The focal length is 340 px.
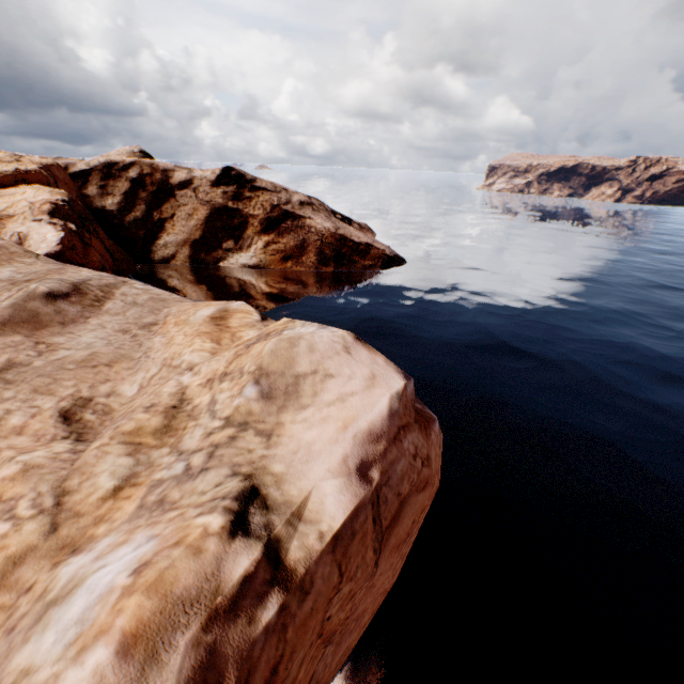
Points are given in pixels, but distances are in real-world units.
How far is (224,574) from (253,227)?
37441 millimetres

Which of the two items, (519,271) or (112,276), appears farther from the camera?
(519,271)

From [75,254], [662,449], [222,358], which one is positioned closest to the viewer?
[222,358]

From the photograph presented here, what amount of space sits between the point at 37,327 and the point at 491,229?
69919mm

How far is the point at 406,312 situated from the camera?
27922mm

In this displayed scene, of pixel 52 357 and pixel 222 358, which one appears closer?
pixel 222 358

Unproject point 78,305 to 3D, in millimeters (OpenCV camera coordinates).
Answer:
(-6710, -939, 8711)

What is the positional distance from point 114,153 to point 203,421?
1880 inches

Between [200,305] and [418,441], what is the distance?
6881 millimetres

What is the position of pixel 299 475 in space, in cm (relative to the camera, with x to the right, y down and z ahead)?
(-57, 179, 461)

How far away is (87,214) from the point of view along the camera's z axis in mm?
27531

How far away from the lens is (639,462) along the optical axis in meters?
14.6

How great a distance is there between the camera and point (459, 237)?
185 feet

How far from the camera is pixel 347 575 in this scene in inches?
163

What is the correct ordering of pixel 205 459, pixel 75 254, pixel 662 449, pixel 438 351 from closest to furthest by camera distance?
pixel 205 459 < pixel 662 449 < pixel 438 351 < pixel 75 254

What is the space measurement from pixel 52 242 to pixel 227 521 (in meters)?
27.7

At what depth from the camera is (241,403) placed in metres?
5.54

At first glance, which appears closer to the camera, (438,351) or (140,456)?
(140,456)

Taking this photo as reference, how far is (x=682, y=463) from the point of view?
14.7 meters

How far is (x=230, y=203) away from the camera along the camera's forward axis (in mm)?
36438

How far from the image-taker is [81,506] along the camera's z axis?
14.6ft

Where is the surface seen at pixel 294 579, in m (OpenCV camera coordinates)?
(-0.48, 2.42, 3.48)

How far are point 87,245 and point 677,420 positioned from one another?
38357 millimetres
